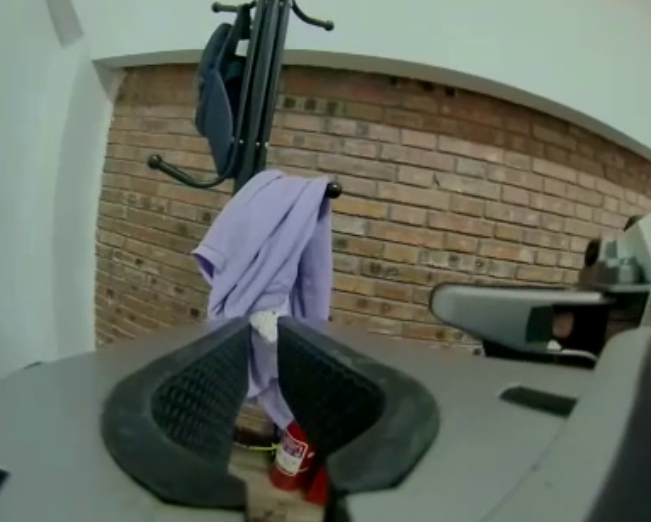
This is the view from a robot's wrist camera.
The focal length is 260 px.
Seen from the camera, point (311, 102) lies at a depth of 68.6 centimeters.
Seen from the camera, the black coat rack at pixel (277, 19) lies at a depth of 27.1 centimeters.
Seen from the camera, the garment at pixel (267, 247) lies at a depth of 27.0 centimeters.
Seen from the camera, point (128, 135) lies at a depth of 68.1 centimeters.
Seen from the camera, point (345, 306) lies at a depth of 83.6 centimeters.
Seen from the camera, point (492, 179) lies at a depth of 75.7 centimeters.
